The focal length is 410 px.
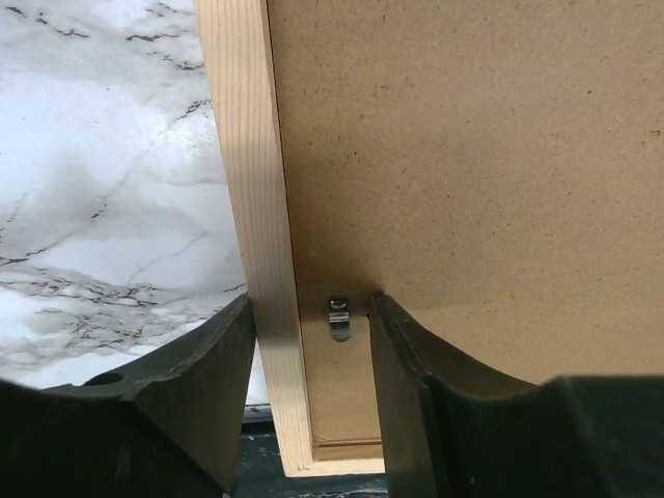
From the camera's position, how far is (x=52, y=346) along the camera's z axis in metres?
0.17

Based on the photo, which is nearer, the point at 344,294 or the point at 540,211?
the point at 540,211

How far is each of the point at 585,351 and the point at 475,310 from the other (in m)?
0.06

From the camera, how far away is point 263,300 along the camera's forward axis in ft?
0.47

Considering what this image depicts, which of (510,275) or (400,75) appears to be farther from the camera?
(510,275)

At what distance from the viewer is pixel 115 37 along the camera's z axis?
0.11 metres

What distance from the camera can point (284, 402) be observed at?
17.5 cm

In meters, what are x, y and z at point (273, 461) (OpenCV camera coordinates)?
(-0.035, 0.119, 0.232)

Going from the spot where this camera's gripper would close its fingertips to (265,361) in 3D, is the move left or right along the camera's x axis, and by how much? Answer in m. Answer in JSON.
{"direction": "left", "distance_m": 0.021}

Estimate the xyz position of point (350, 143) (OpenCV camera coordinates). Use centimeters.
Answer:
(0.5, -3.3, 12.2)

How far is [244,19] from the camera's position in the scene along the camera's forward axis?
0.322 feet

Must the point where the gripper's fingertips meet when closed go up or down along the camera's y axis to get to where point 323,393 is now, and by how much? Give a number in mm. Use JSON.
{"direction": "down", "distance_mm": 45}

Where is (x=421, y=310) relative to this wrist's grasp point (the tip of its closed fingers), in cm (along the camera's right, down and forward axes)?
(4.0, 0.3, 1.0)

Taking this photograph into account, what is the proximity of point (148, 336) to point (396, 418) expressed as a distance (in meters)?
0.12

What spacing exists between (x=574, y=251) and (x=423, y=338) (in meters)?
0.08

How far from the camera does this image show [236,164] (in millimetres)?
116

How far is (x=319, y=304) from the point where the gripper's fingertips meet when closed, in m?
0.008

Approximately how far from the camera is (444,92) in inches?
4.45

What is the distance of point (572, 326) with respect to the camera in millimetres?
164

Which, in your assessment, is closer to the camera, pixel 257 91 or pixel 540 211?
pixel 257 91

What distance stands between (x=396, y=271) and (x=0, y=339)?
167 mm

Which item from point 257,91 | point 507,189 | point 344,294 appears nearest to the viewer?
point 257,91

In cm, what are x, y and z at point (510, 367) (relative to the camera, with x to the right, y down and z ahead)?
(7.7, 5.0, 17.7)

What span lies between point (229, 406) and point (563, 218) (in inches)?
4.74

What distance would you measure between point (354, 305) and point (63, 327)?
0.396ft

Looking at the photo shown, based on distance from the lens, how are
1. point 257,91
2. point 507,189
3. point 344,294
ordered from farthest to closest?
1. point 344,294
2. point 507,189
3. point 257,91

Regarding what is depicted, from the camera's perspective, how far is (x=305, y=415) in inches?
7.17
